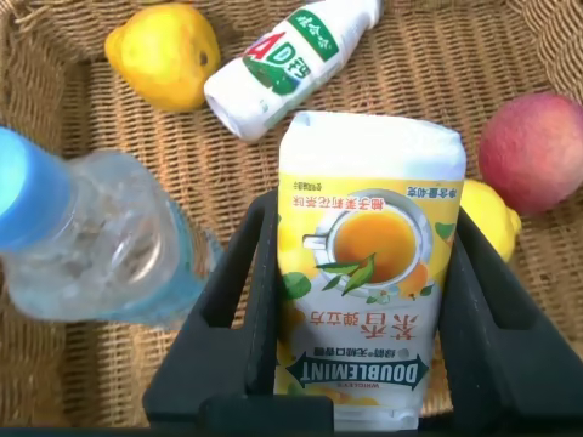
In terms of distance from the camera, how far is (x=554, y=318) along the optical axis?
24.8cm

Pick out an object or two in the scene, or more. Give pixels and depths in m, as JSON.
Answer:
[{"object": "small yellow-white drink carton", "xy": [357, 285], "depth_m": 0.104}]

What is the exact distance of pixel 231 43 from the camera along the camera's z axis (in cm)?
33.1

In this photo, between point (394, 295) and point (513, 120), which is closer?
point (394, 295)

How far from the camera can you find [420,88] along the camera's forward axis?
1.001ft

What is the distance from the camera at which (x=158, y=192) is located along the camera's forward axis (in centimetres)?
16.8

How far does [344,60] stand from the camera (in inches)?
11.20

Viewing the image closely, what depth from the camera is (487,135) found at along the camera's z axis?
0.246m

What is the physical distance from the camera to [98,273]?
0.141 m

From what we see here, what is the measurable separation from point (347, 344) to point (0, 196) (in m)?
0.099

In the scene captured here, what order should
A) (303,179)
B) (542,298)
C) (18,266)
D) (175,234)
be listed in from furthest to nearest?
(542,298) → (175,234) → (18,266) → (303,179)

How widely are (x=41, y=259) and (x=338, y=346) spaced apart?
9.7cm

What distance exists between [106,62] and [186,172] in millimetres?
122

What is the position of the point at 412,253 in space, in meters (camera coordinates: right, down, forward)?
(0.031, 0.009, 0.100)

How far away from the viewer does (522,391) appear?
0.232 ft

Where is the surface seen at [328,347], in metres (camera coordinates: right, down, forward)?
(0.011, 0.037, 0.111)

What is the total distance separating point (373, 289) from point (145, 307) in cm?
10.4

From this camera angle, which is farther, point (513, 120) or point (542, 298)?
point (542, 298)
